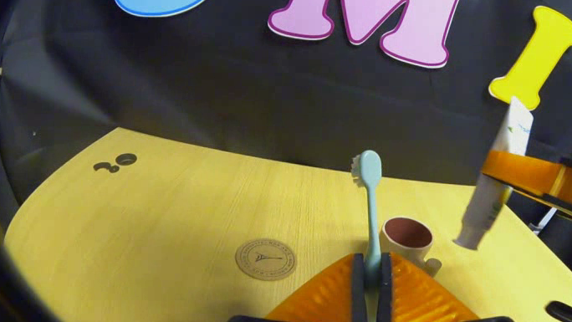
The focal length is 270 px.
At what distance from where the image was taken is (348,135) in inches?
23.11

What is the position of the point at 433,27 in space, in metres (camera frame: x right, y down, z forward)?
(0.264, -0.295, 0.393)

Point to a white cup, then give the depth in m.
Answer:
(408, 239), 0.348 m

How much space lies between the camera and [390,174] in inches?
25.37

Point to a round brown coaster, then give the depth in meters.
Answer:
(265, 258), 0.397 meters

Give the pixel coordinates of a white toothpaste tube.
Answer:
(482,210)

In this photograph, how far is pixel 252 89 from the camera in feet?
1.767

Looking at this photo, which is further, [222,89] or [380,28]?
[222,89]

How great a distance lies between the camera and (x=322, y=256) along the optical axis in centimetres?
41.5

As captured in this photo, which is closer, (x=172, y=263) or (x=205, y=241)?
(x=172, y=263)

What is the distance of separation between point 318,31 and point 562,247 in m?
1.083

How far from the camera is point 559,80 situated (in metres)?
0.371

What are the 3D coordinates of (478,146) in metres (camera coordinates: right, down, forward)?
(0.483, -0.033, 0.549)

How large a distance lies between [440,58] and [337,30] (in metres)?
0.219

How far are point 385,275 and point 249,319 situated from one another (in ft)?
0.223

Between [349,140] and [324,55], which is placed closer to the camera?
[324,55]

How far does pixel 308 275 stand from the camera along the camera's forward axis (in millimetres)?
373

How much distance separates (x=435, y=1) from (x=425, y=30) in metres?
0.073

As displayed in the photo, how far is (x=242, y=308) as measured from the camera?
30.5 cm

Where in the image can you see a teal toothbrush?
(369, 200)

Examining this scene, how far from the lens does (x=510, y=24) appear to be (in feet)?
1.131

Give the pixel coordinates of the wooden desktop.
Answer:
(159,251)
